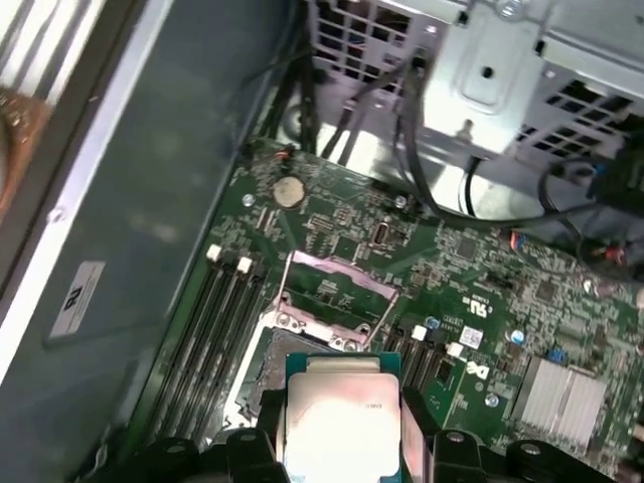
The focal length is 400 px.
(1) How far into the scene is the ribbed heatsink near (558, 393), counting from the camera? Measure in m. Round it. Answer in JSON.
Solution: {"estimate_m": 0.24}
(2) How far into the scene is the round coin battery near (288, 192), counting from the camera? Measure in m. Round it. Answer in JSON.
Solution: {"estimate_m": 0.26}
(3) How far into the scene is point (42, 351), counting from the camera? Measure in m. Round it. Answer in JSON.
Solution: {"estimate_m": 0.14}
